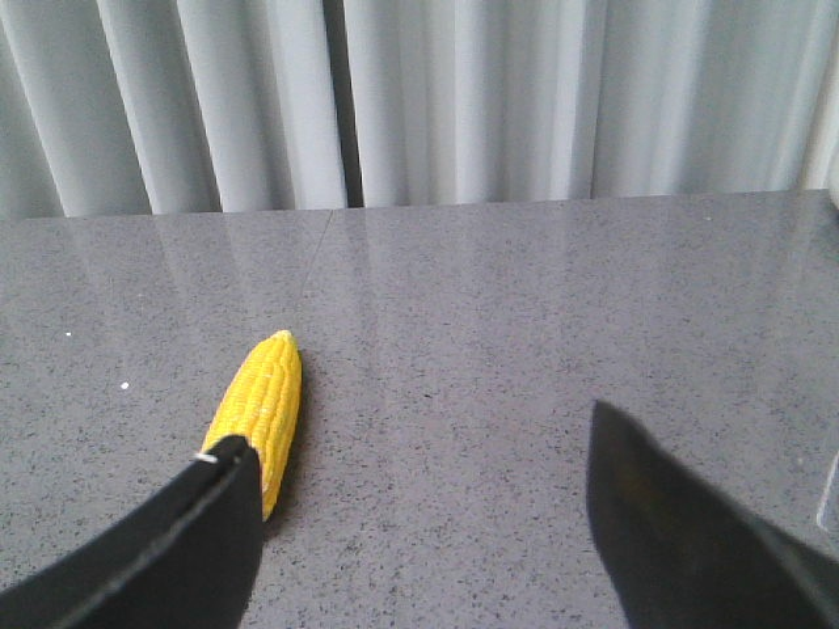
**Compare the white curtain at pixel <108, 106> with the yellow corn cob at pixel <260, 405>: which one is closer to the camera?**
the yellow corn cob

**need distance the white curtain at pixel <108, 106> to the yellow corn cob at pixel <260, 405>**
52.9 centimetres

